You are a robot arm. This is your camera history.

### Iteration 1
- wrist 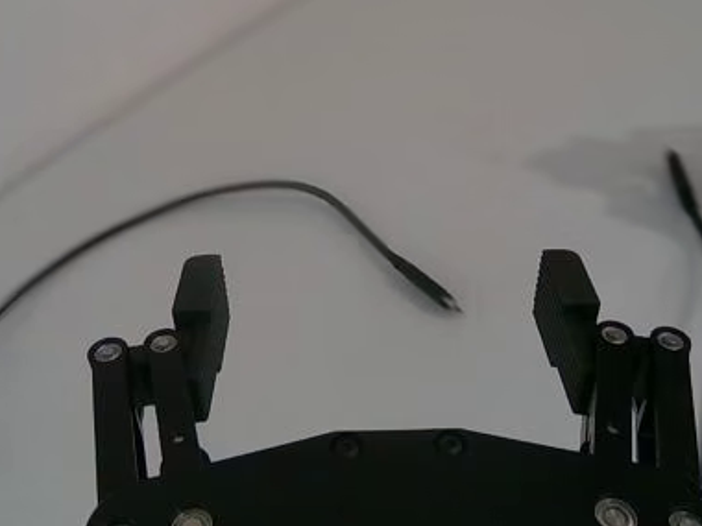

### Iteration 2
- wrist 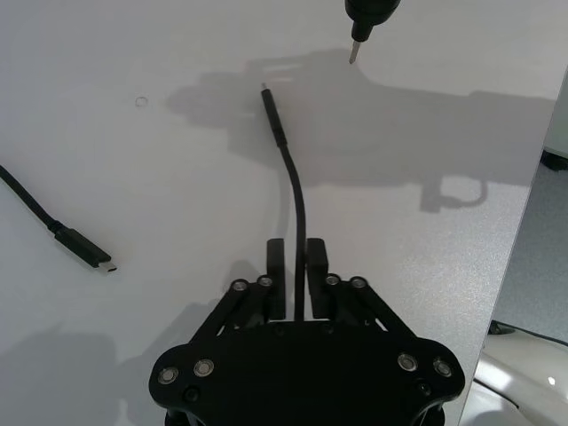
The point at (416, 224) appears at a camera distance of 7.6 inches.
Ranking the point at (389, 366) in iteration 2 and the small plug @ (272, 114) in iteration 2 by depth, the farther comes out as the small plug @ (272, 114) in iteration 2.
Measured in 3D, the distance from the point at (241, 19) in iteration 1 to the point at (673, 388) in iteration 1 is 21.6 inches.
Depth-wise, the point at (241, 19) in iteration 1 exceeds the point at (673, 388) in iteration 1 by 18.5 inches.
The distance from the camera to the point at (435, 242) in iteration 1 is 14.2 inches.
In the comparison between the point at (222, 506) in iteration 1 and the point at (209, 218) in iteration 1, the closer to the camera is the point at (222, 506) in iteration 1.
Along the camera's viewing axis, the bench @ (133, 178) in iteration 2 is 7.7 inches out.
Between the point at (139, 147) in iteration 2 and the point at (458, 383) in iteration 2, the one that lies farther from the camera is the point at (139, 147) in iteration 2.
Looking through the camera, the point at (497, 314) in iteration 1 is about 12.7 inches away.
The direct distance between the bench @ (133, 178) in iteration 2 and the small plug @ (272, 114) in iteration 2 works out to 3.4 inches.
